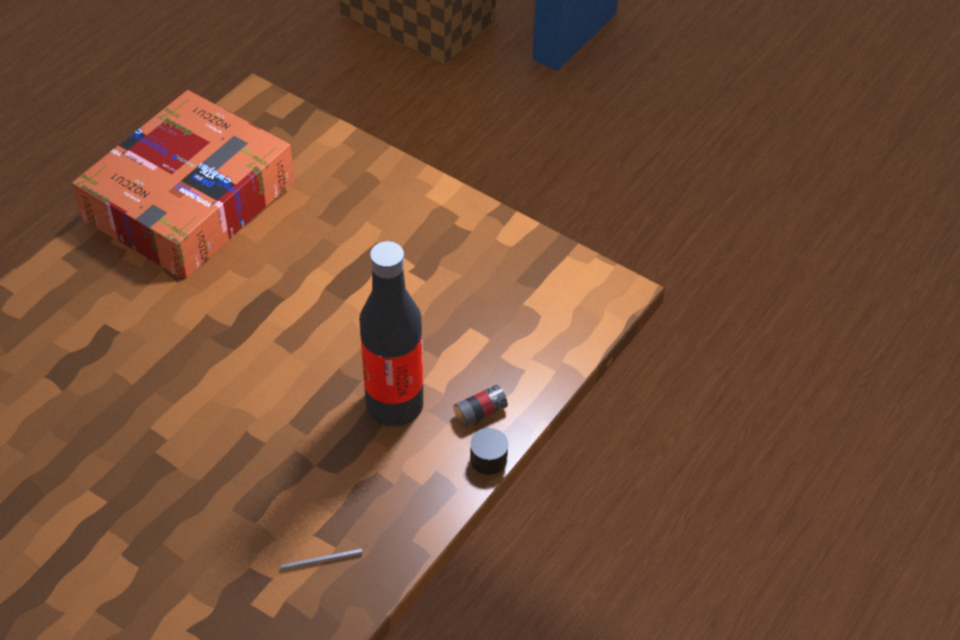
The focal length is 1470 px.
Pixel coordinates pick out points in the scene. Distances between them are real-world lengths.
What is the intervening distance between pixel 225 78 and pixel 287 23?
0.719ft

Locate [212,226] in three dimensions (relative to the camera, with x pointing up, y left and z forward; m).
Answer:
(0.103, 0.294, 1.615)

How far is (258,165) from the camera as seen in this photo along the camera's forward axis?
1649 millimetres

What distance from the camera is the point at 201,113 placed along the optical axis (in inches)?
66.98

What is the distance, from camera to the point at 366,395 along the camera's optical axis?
148.6cm

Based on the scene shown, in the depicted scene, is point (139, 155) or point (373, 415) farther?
point (139, 155)

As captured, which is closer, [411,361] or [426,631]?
[411,361]

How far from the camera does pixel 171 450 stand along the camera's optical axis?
147.6 centimetres

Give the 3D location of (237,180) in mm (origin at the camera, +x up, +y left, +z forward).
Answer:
(155, 270, 1634)

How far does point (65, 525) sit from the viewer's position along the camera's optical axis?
141.9 cm

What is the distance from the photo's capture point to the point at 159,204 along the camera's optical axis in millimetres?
1608

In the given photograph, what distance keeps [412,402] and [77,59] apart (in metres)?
1.992

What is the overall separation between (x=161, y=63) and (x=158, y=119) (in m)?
1.552

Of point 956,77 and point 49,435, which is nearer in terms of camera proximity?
point 49,435

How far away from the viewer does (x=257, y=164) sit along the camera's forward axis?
1650 mm

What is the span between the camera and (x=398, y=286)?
4.453 feet

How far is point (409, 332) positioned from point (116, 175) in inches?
17.71
